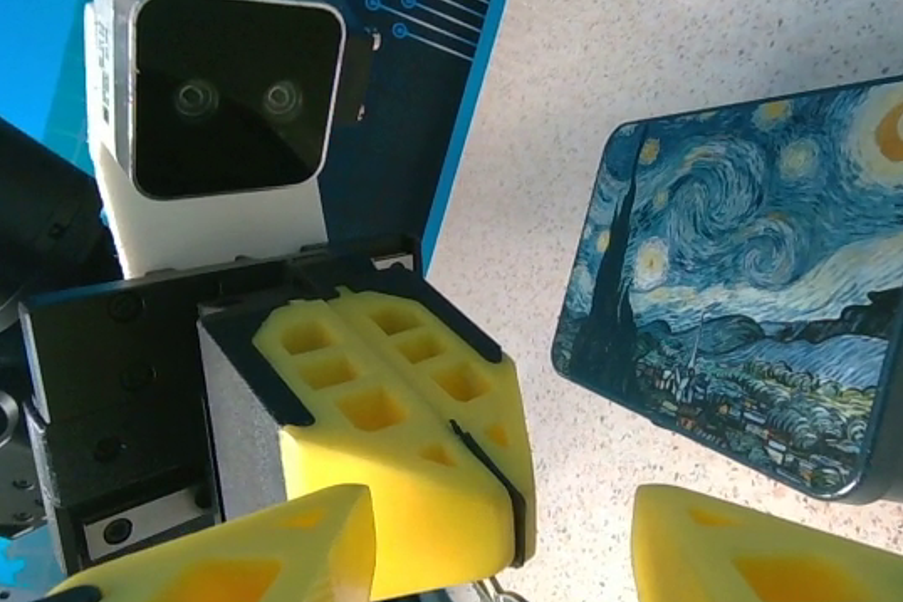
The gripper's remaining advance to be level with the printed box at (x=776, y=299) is 12 cm.
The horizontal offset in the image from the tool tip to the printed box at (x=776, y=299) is 9 cm to the right.
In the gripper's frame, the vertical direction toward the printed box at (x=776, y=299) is down.
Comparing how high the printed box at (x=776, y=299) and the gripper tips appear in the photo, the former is higher.
